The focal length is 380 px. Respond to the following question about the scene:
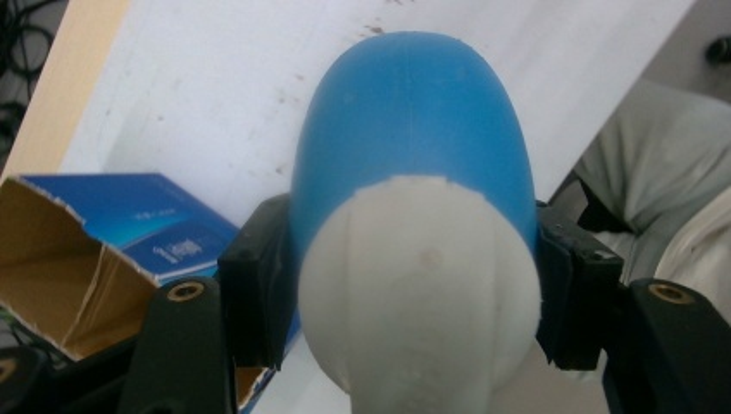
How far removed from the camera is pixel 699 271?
0.422m

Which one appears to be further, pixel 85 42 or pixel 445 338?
pixel 85 42

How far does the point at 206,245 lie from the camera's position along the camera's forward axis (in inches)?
14.13

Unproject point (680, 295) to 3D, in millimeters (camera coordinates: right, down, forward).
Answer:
(59, 16, 69)

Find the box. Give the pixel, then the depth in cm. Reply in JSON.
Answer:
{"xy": [111, 237], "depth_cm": 29.0}

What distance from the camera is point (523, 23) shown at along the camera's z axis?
0.362m

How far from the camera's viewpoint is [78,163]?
45.8cm

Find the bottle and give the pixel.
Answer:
(412, 147)

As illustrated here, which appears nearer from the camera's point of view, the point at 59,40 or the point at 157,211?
the point at 157,211

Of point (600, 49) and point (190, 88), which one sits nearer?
point (600, 49)

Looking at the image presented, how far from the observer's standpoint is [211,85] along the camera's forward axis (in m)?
0.418

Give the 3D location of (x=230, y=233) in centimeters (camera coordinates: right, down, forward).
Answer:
(-14.9, 2.9, 41.0)

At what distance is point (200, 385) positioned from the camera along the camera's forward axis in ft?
0.171

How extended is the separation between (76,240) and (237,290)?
0.418 metres

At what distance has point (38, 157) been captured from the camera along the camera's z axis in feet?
1.578

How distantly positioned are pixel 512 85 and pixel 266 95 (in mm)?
258

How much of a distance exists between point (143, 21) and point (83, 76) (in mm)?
109

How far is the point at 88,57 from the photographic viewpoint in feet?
1.459

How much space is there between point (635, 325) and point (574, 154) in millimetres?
352
